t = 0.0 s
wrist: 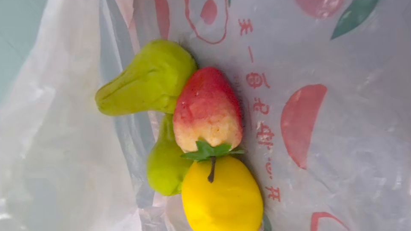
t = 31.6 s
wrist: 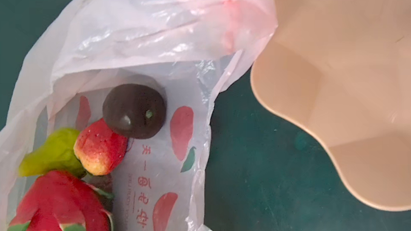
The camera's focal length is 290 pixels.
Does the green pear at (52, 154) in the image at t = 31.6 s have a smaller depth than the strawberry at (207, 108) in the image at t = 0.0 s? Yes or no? no
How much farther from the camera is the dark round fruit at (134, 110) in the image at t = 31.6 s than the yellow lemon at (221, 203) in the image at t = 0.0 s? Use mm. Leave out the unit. 61
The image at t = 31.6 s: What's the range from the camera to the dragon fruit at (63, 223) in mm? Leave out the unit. 312
